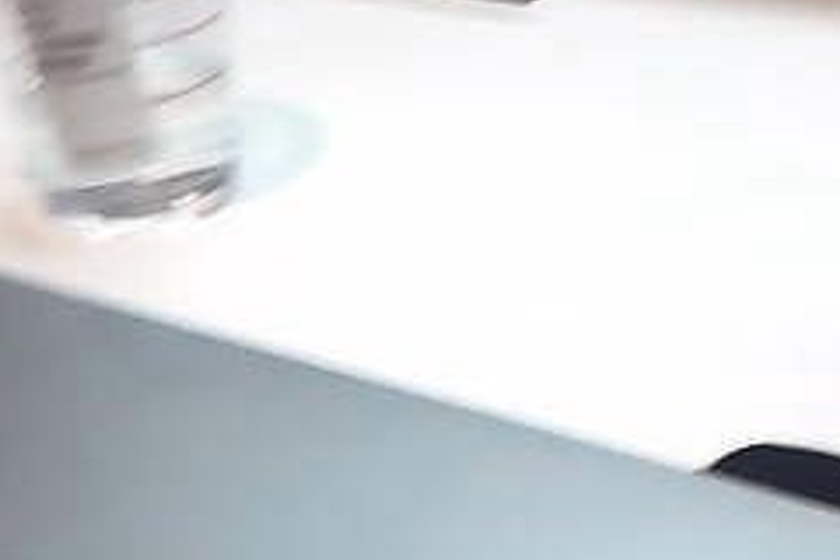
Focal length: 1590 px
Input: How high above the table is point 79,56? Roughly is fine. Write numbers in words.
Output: Sixty-two millimetres.
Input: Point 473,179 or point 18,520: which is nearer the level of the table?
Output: Point 473,179.
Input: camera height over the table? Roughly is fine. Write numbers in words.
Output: Two hundred twenty-seven millimetres.
